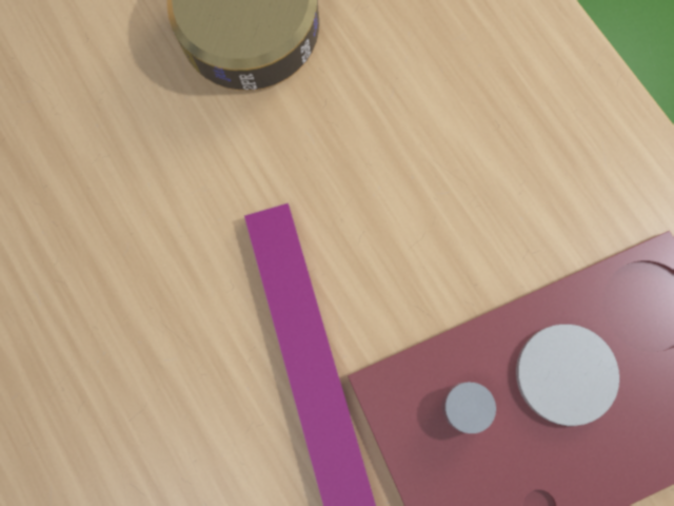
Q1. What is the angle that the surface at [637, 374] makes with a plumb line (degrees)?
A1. Roughly 90°

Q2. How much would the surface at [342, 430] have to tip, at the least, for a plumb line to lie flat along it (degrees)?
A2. Roughly 90°

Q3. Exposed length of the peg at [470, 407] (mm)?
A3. Roughly 16mm

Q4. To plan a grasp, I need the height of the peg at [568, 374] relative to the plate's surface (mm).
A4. Roughly 6mm

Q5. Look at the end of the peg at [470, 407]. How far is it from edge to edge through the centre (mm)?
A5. Roughly 25mm

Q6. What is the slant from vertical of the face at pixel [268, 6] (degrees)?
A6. Roughly 90°

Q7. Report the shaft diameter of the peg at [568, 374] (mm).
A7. Roughly 51mm

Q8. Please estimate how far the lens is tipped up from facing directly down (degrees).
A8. Roughly 12°

